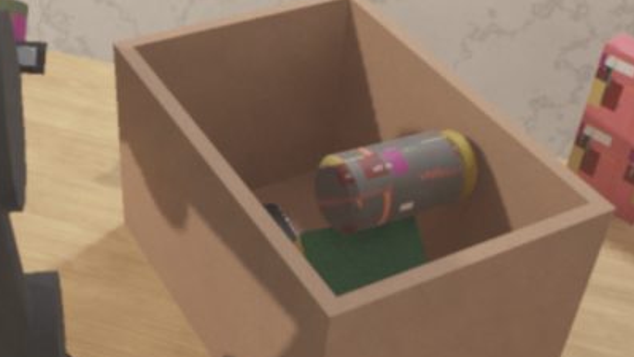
| the jar at (x=394, y=180) distance from viewpoint | 831 millimeters. |
| distance from the jar at (x=394, y=180) to the box at (x=633, y=124) | 352 millimeters. |
| pixel (x=375, y=275) camera depth | 857 millimeters. |
| camera depth of pixel (x=517, y=134) | 847 millimeters. |
| pixel (x=496, y=170) to pixel (x=502, y=189) straight line | 17 millimeters. |
| the box at (x=633, y=124) distance to camera | 1056 millimeters. |
| pixel (x=429, y=151) distance from viewpoint | 857 millimeters. |
